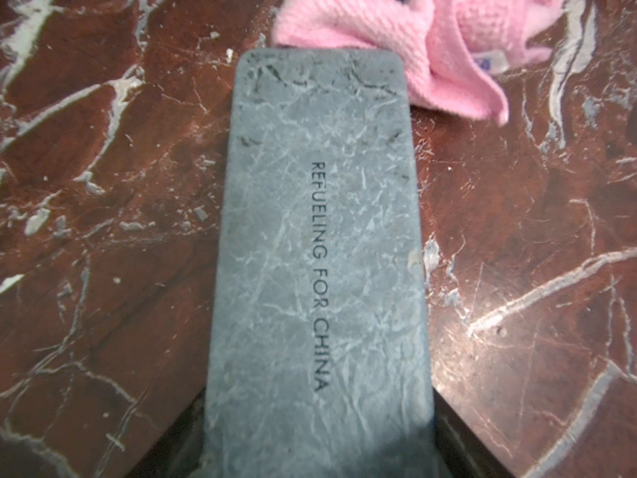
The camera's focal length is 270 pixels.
The actual distance between the spot at pixel (x=195, y=49) and the spot at pixel (x=448, y=431) is close to 18.6 cm.
The distance from the camera to the spot at pixel (x=395, y=144) is 9.4 cm.
The spot at pixel (x=160, y=110) appears at a camera distance of 13.4 cm.
From the look of it, the spot at pixel (x=208, y=104) is 13.5 cm from the camera.
The segment joining the spot at pixel (x=114, y=122) and the spot at pixel (x=160, y=110) has a length of 2.3 cm.
The 3D distance between the spot at pixel (x=524, y=321) and the spot at pixel (x=395, y=144) comes to 9.1 cm.
Between the spot at pixel (x=195, y=49) and the spot at pixel (x=524, y=321), the one that lies farther from the camera is the spot at pixel (x=195, y=49).
The nearer to the camera, of the spot at pixel (x=114, y=122) and the spot at pixel (x=448, y=431), is the spot at pixel (x=448, y=431).
